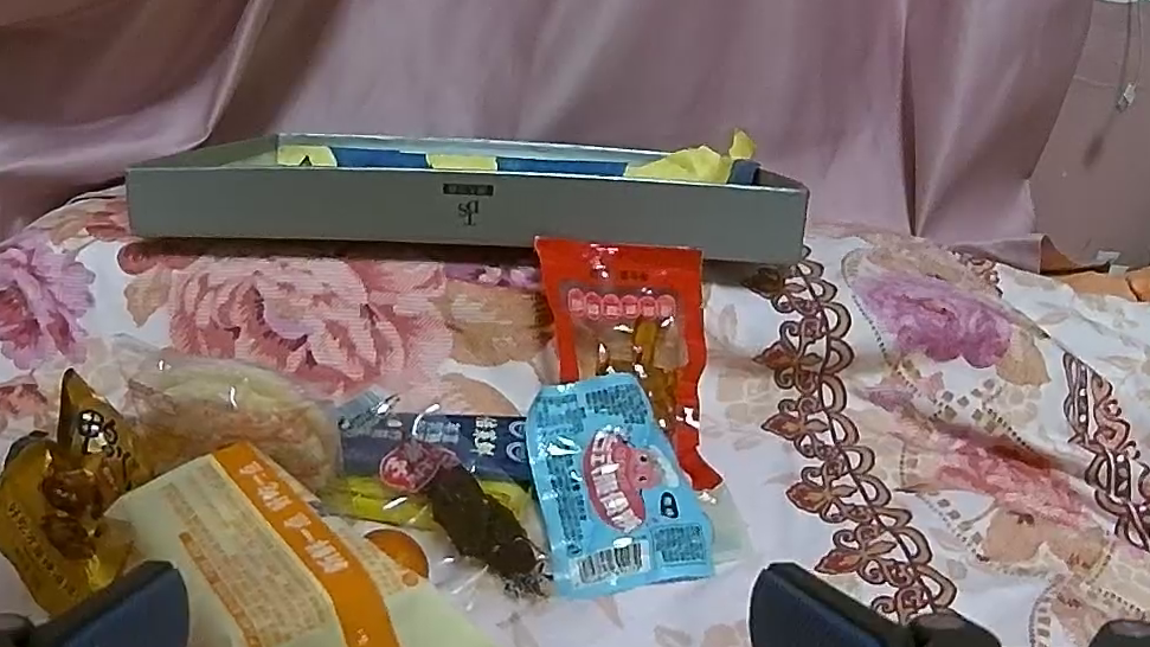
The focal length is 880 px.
(1) If the picture were mirrored top-to-bottom, would the red packet at 629,308 then sit nearer the top edge than the light blue packet at 623,517?
Solution: No.
(2) Scanning upward from the bottom edge of the image, which of the red packet at 629,308 or the light blue packet at 623,517 do you hit last?
Solution: The red packet.
